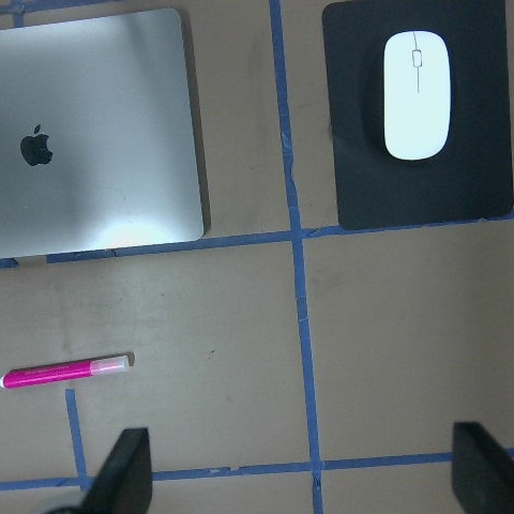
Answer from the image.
How much should the claw move across and up or down to aim at the white mouse seen at (417, 93)? right: 125 mm, up: 170 mm
Am I to the right of the magenta pen seen at (39, 375), meaning I should slide left? (Y/N) Y
Compute the distance along the gripper's forward axis from the finger tips to the white mouse seen at (417, 93). 301 mm
